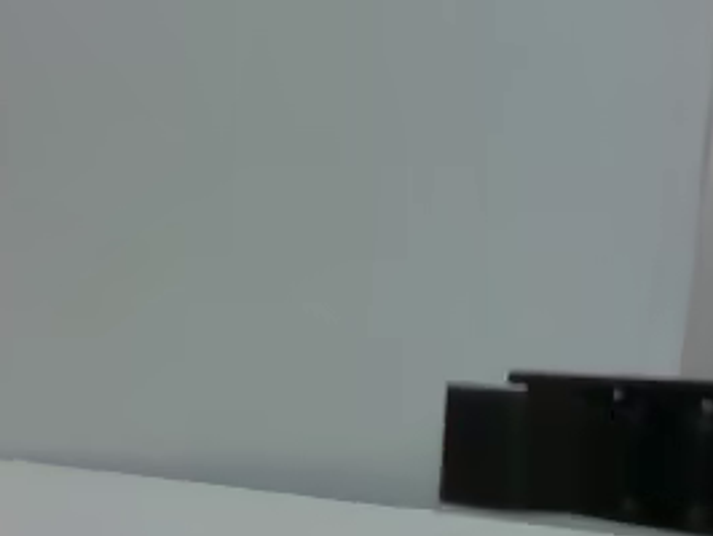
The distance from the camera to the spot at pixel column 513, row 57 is 28.2 in.
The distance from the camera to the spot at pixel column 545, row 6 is 28.0 in.
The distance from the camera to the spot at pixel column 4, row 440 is 31.3 in.
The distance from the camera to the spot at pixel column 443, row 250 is 29.2 in.
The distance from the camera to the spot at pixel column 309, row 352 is 30.0 in.
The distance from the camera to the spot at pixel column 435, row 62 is 28.4 in.
